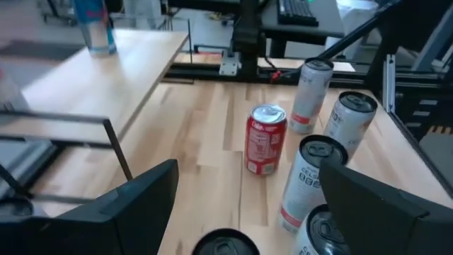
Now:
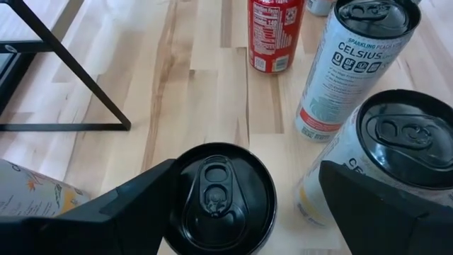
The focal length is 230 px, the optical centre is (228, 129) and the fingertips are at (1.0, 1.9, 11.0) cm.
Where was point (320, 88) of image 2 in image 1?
[293, 195]
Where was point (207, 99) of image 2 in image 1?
[208, 190]
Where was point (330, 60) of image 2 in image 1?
[298, 177]
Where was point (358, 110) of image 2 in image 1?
[308, 215]
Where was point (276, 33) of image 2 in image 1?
[265, 148]
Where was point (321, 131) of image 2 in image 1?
[294, 226]
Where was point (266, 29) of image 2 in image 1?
[258, 145]
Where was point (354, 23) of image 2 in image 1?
[310, 157]
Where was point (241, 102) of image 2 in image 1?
[235, 195]
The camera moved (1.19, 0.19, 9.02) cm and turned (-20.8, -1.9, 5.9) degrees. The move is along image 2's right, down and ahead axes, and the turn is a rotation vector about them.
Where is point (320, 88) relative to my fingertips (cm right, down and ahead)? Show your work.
Match in image 1: (293, 195)
Lens distortion: small
With the camera's turn undone = (293, 195) rotated by (20.8, 1.9, -5.9) degrees = (301, 103)
Disparity in x = 301 - 320 = -19 px
Pixels from centre = 301 - 228 = 73 px
Depth = (focal length * move right - pixels from centre * move ahead) / disparity = (230 * 1.19 - 73 * 9.02) / (-19) = (273.7 - 658.46) / (-19) = -384.76 / (-19) = 20.3 cm
Right of the camera = (x - centre x) * depth / focal length = (320 - 228) * 20.3 / 230 = 8.1 cm
Down from the camera = (y - centre y) * depth / focal length = (88 - 129) * 20.3 / 230 = -3.6 cm
From the fingertips = (right, down, depth) - fingertips = (8.1, -3.6, 20.3) - (1.0, 1.9, 11.0) = (7.1, -5.5, 9.3) cm
If I closed now, would that point be between the fingertips? no
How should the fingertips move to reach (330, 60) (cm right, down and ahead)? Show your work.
Match in image 1: (298, 177)
Lens distortion: small
With the camera's turn undone = (298, 177) rotated by (20.8, 1.9, -5.9) degrees = (306, 85)
Disparity in y = 85 - 60 = 25 px
Pixels from centre = 85 - 129 = -44 px
Depth = (focal length * move down - pixels from centre * move ahead) / disparity = (230 * 0.19 - (-44) * 9.02) / 25 = (43.7 - (-396.88)) / 25 = 440.58 / 25 = 17.6 cm
Right of the camera = (x - centre x) * depth / focal length = (330 - 228) * 17.6 / 230 = 7.8 cm
Down from the camera = (y - centre y) * depth / focal length = (60 - 129) * 17.6 / 230 = -5.3 cm
From the fingertips = (right, down, depth) - fingertips = (7.8, -5.3, 17.6) - (1.0, 1.9, 11.0) = (6.8, -7.2, 6.6) cm
If I closed now, would that point be between the fingertips? no
